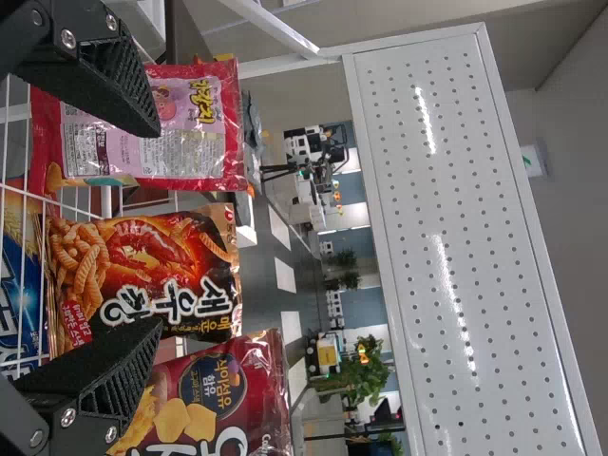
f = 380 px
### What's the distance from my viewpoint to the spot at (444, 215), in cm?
43.2 cm

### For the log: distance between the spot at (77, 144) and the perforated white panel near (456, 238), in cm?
41.9 cm

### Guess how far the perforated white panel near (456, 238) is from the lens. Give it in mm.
425 mm

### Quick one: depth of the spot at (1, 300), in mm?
363 mm

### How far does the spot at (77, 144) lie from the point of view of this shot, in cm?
38.0 cm

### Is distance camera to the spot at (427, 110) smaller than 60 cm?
Yes

